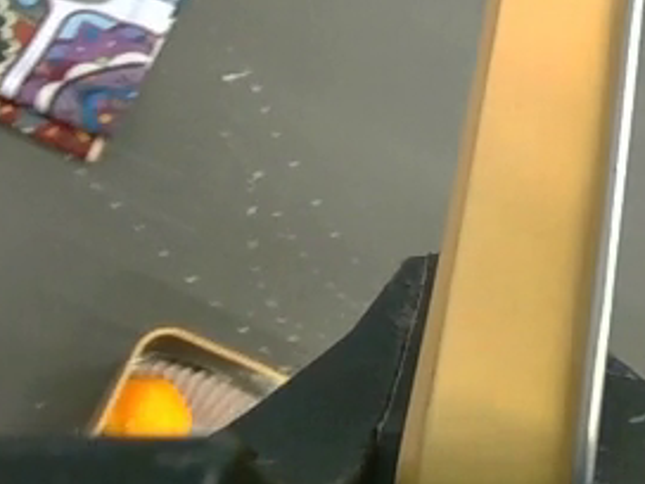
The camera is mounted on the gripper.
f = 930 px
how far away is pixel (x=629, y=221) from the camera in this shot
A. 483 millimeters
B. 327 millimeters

A

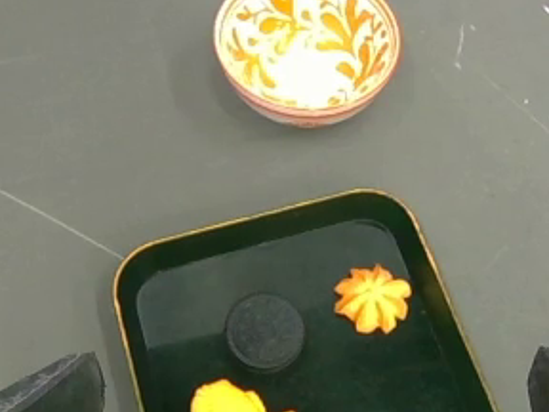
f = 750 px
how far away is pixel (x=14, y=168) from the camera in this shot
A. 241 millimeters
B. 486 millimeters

B

